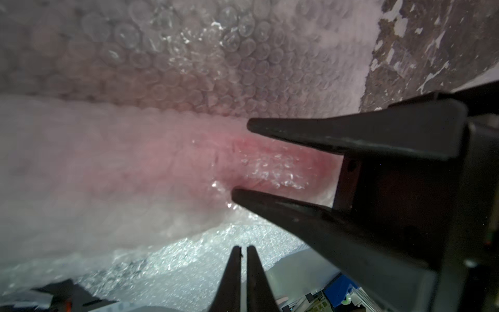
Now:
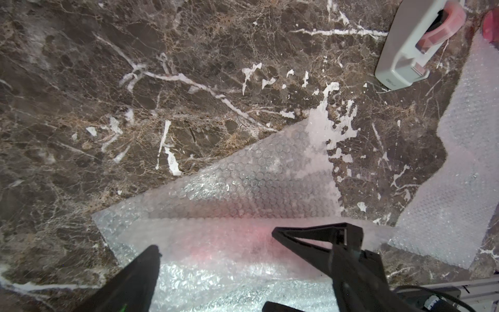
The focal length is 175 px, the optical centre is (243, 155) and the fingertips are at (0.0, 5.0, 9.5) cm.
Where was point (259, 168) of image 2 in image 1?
[262, 2]
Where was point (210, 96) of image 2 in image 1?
out of view
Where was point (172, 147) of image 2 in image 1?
out of view
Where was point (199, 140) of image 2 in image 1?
out of view
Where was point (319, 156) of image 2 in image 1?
[368, 7]
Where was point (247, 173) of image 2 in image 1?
[234, 8]
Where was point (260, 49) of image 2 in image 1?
out of view
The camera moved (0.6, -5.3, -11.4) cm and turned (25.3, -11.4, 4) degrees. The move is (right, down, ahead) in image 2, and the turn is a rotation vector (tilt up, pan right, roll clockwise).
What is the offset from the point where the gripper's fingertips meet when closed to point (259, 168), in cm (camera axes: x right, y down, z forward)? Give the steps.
In image 1: (262, 2)
Lens distortion: small
Without the rotation = (262, 2) rotated by (-25.3, 11.4, -4) degrees = (284, 101)
Disparity in y = 101 − 168 = -67 px
Pixels from centre = 101 − 155 = -54 px
Depth = (focal length × move down − pixels from centre × move ahead) ÷ disparity = (175 × (-5.3) − (-54) × (-11.4)) ÷ (-67) = (-927.5 − 615.6) ÷ (-67) = -1543.1 ÷ (-67) = 23.0 cm
Right of the camera ≈ 2.0 cm
Down from the camera ≈ 1.5 cm
Offset = (right, down, depth) − fingertips = (2.0, 1.5, 23.0) − (0.0, 5.0, 9.5) = (2.0, -3.5, 13.5) cm
Between the fingers? no
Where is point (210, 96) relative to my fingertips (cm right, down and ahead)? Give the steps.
In image 1: out of view, so can't triangulate
Depth by eye ≈ 21.0 cm
Right of the camera ≈ -4.0 cm
Down from the camera ≈ -6.6 cm
Offset = (right, down, depth) − fingertips = (-4.0, -6.6, 21.0) − (0.0, 5.0, 9.5) = (-4.0, -11.6, 11.5) cm
Between the fingers? no
